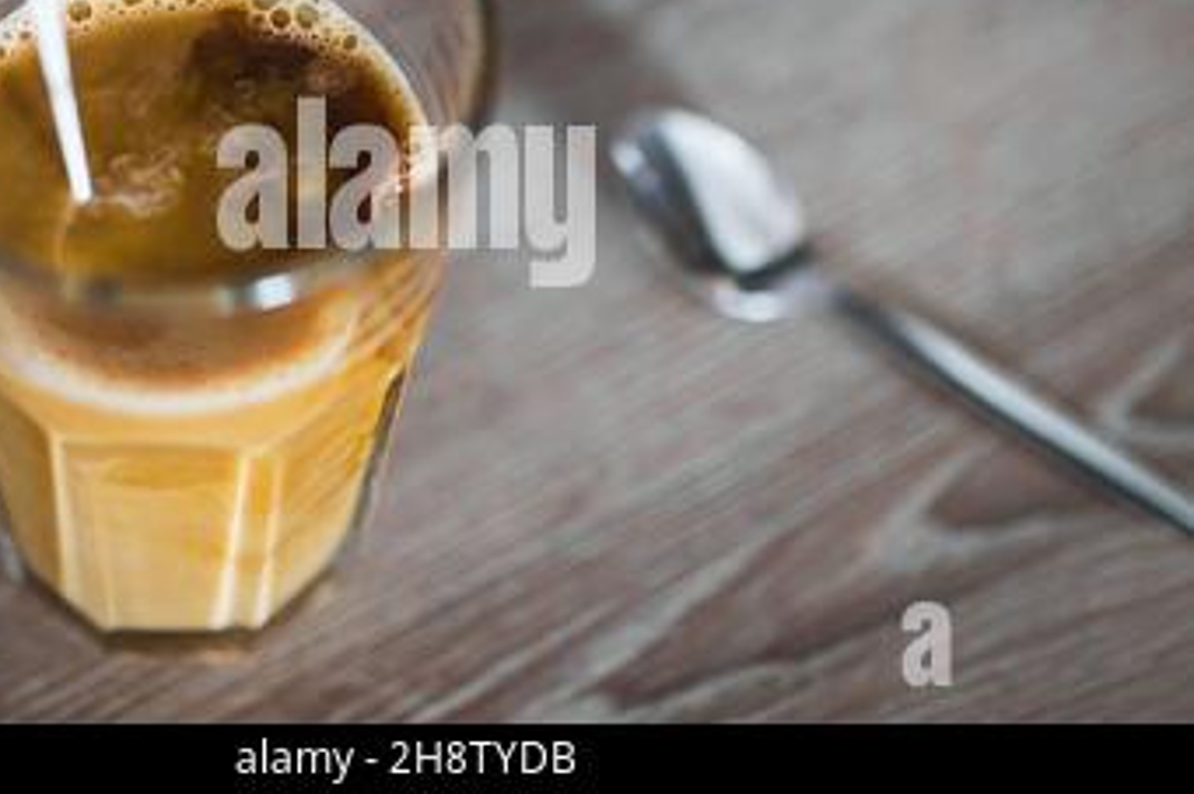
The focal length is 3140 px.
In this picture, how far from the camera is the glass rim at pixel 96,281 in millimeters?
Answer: 403
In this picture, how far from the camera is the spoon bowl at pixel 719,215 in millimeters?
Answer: 527
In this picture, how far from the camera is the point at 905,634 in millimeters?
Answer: 493
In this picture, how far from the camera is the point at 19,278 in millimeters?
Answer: 405
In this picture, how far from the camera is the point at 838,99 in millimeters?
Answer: 551
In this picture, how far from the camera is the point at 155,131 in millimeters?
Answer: 451
